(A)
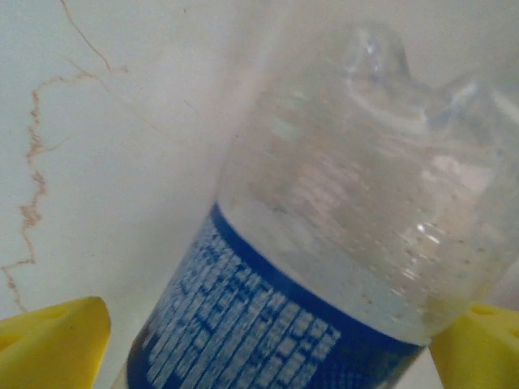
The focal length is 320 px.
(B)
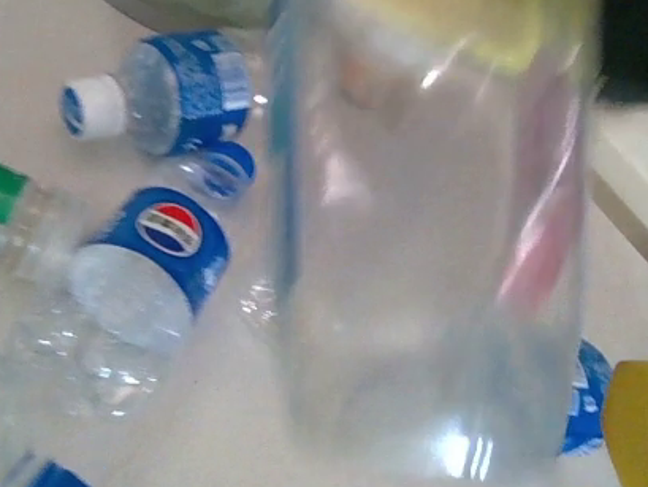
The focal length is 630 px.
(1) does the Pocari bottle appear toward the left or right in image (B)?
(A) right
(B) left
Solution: B
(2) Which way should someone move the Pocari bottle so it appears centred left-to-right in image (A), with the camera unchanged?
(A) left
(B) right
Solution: A
